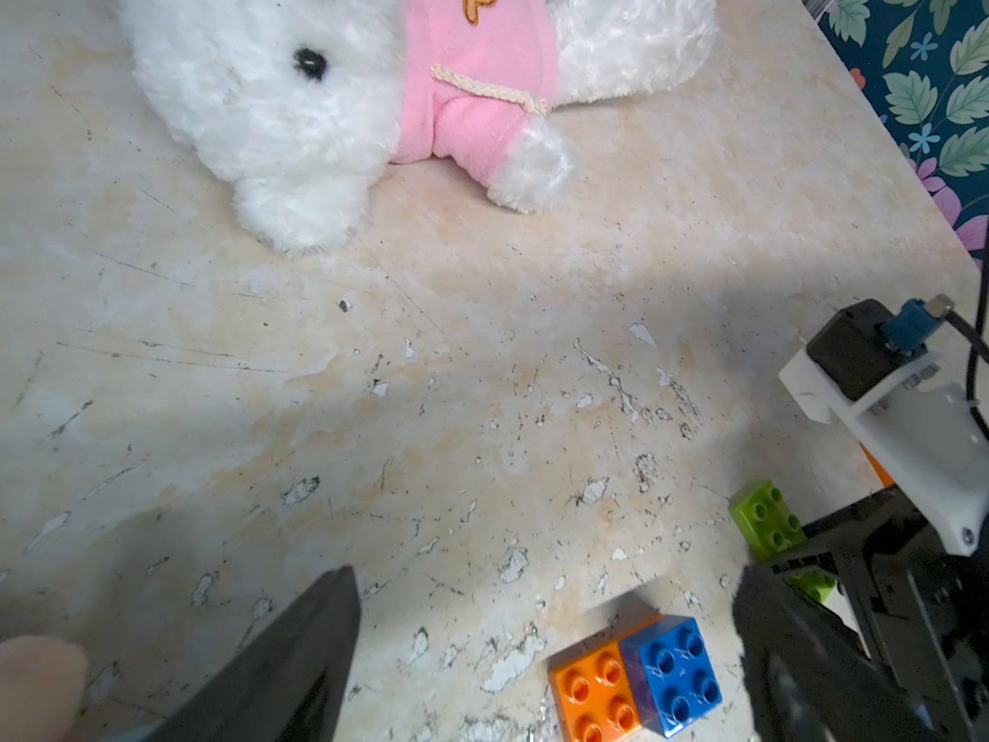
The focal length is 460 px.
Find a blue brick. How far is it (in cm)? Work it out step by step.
Pixel: (671, 677)
Opposite edges: (632, 689), (710, 663)
Size in the image = √((710 − 632)² + (689 − 663)²) = 82 px
True size ≈ 3.5 cm
Distance from the camera = focal length × true size ÷ size in the image = 460 × 3.5 ÷ 82 = 19.6 cm
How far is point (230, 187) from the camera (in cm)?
24.5
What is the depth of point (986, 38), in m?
0.540
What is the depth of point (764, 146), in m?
0.453
